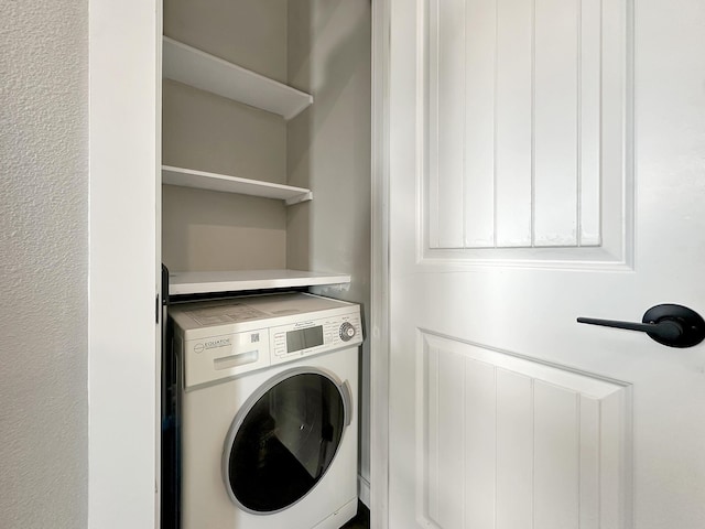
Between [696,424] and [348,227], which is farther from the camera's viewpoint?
[348,227]

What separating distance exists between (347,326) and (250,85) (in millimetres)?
1346

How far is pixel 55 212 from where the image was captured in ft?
1.45

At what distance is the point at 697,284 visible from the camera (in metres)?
0.44

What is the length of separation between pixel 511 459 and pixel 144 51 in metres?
1.17

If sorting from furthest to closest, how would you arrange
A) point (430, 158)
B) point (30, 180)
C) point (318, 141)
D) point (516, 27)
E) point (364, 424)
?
point (318, 141) → point (364, 424) → point (430, 158) → point (516, 27) → point (30, 180)

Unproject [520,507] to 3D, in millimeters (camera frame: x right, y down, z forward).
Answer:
(398, 575, 647)

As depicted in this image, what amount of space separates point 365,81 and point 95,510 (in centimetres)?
152

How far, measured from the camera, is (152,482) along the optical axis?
52 centimetres

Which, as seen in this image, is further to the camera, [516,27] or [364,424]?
[364,424]

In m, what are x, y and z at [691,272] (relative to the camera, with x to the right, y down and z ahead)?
(0.55, 0.01, 0.44)

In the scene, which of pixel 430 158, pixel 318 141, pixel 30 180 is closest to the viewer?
pixel 30 180

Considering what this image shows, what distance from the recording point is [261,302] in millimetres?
1280

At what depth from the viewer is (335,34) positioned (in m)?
1.37

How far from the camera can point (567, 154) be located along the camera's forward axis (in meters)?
0.57

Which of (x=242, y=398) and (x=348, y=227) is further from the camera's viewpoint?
(x=348, y=227)

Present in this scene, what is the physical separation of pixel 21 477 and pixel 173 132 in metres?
1.47

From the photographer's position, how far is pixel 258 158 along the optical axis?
170cm

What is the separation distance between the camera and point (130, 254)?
0.49 metres

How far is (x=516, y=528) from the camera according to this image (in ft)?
2.15

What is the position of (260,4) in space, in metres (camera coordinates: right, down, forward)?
(-0.57, -1.61, 1.70)

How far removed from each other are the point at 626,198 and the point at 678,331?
0.79ft

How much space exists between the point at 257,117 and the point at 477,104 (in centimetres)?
142
